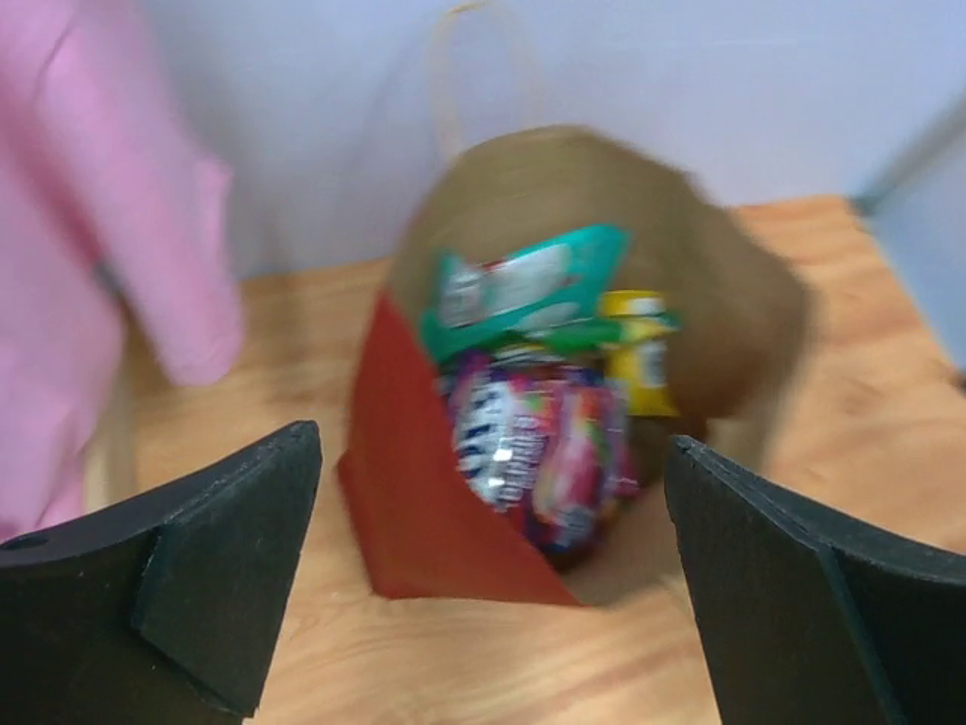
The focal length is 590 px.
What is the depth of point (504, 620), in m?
0.484
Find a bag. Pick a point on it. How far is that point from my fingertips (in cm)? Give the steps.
Where the fingertips would meet: pixel (489, 441), depth ≈ 14.9 cm
Bag: pixel (524, 188), depth ≈ 43.1 cm
Forward = object depth - fingertip depth = 43.1 - 14.9 = 28.2 cm
Right of the fingertips ≈ 2.4 cm
Down from the fingertips ≈ -15.0 cm
Straight-line distance = sqrt(forward^2 + right^2 + down^2) = sqrt(28.2^2 + 2.4^2 + (-15.0)^2) = 32.0 cm
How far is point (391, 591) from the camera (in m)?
0.456
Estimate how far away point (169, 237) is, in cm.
27.6
